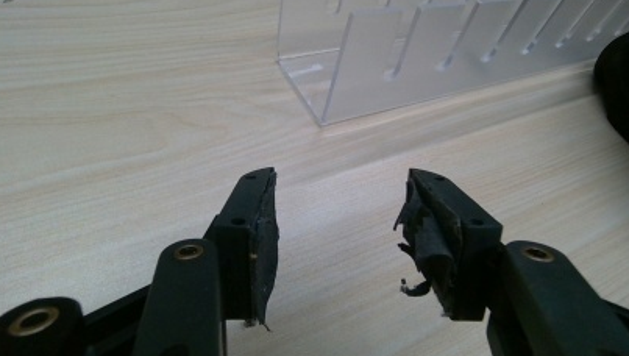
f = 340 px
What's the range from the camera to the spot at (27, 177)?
Roughly 0.147 meters from the viewpoint.
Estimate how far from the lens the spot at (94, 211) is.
Somewhere near 0.143 meters.
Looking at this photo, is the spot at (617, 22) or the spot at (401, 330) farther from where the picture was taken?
The spot at (617, 22) sits farther back.
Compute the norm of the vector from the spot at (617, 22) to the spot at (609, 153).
Approximately 0.101 meters.
